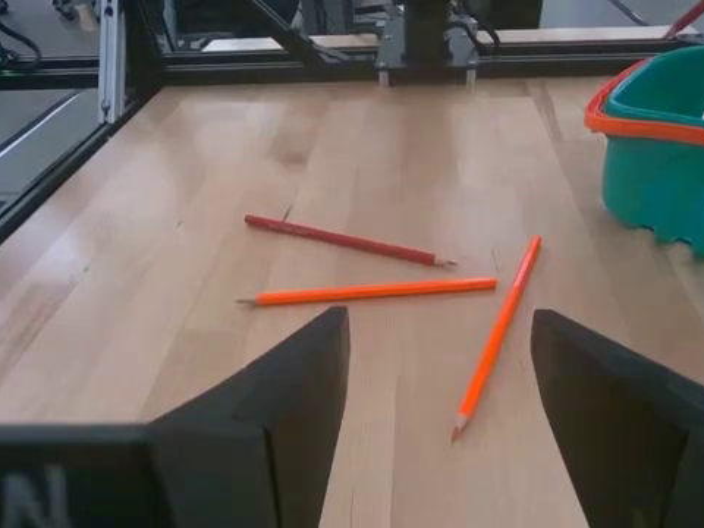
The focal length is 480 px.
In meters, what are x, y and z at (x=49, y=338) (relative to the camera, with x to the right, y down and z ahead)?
(-0.194, 0.048, 0.326)

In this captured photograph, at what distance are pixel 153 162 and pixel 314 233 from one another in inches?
8.80

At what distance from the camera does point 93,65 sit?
68.6cm

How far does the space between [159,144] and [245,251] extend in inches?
9.04

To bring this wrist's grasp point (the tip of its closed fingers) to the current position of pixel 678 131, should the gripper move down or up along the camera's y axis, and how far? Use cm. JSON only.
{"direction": "up", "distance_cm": 9.5}

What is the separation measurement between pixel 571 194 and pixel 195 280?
0.30 metres

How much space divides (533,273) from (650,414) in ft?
0.90

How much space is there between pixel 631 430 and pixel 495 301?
0.24 metres

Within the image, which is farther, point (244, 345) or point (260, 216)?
point (260, 216)

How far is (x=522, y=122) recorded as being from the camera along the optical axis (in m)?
0.49

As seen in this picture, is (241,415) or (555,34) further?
(555,34)

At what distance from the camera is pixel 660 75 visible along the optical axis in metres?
0.35

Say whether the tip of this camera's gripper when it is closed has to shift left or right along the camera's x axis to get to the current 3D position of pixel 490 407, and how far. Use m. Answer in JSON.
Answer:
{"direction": "right", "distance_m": 0.053}

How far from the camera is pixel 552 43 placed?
600 mm

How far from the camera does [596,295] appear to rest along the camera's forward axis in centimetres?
30.0

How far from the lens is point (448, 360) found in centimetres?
27.7

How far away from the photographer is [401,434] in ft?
0.81

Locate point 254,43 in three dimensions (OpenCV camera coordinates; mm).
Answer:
(-139, -317, 701)

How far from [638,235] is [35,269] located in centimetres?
45.4

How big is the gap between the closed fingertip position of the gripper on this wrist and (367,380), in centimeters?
17.3

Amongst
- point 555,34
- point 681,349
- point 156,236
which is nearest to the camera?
point 681,349

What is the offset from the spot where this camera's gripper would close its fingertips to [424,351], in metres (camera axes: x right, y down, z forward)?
(0.023, 0.034, 0.176)

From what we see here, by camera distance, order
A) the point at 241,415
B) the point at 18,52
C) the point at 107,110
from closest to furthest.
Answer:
the point at 241,415
the point at 107,110
the point at 18,52

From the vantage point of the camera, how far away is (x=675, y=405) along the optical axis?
0.202ft

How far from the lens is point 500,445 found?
23.4cm

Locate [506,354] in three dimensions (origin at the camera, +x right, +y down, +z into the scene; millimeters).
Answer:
(91, 53, 275)

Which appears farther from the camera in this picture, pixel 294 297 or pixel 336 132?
pixel 336 132
